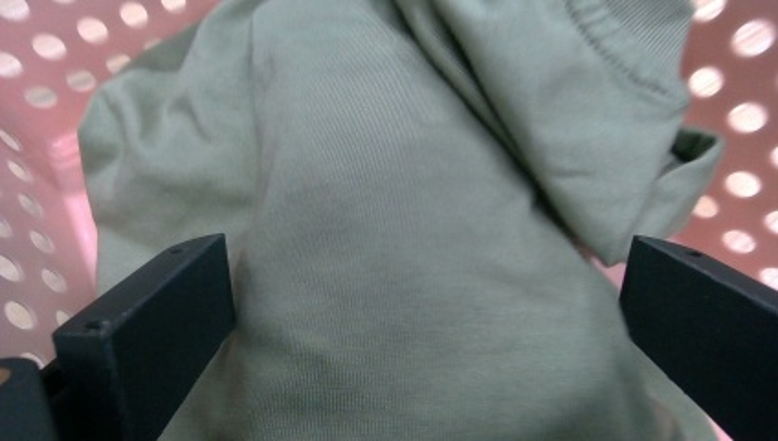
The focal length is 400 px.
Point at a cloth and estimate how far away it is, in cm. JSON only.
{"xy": [419, 146], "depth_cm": 10.0}
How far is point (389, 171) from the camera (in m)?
0.097
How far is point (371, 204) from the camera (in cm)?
9.4
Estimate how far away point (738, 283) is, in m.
0.067
